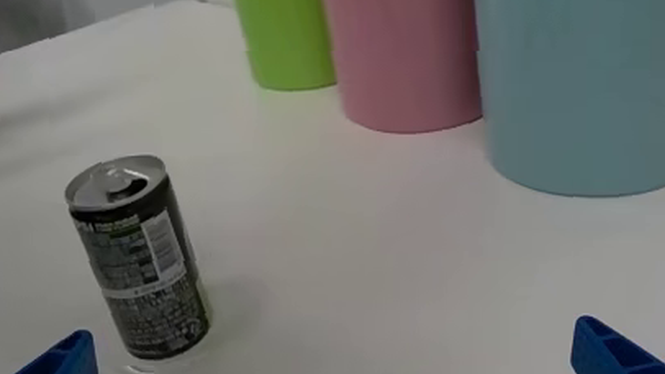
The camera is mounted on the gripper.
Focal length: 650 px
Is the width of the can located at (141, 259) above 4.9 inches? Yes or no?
no
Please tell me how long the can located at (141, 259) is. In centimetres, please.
11.2 centimetres
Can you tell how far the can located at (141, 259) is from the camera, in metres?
0.324 metres
